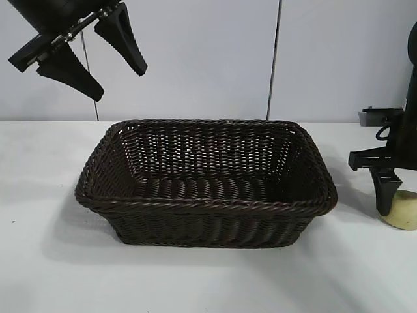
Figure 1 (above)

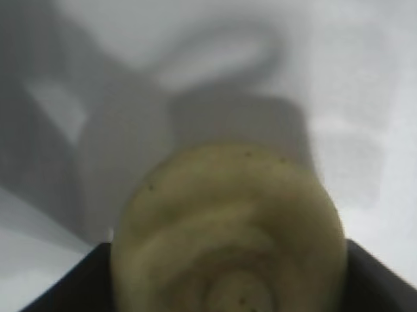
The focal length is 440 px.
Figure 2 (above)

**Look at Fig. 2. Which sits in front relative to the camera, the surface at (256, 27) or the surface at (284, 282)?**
the surface at (284, 282)

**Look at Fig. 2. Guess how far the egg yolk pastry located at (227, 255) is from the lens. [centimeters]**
9.2 centimeters

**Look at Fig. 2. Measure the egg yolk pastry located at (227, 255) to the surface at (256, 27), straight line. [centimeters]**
6.5 centimeters

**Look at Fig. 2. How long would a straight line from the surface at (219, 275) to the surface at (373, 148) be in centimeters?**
7.1 centimeters

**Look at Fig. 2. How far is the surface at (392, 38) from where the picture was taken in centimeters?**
12.7 centimeters

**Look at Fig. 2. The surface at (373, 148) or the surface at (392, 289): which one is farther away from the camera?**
the surface at (373, 148)

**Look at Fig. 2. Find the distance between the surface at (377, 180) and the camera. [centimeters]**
14.0 centimeters

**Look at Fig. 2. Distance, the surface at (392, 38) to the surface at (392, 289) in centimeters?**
7.3 centimeters

